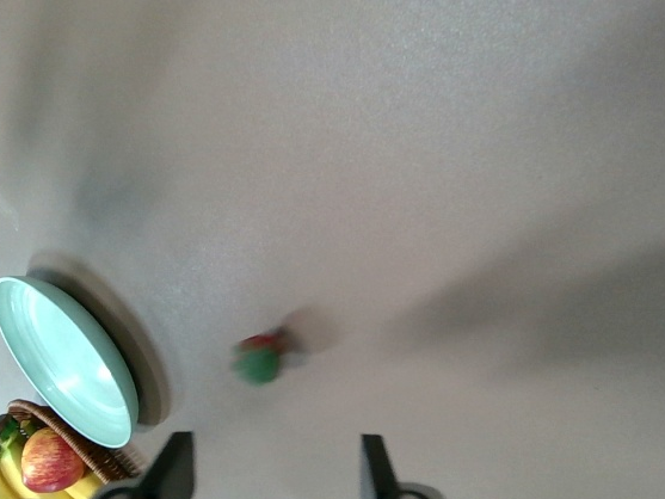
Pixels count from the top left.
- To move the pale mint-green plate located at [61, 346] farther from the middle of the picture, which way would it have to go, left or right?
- left
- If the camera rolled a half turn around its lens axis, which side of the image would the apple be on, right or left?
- right
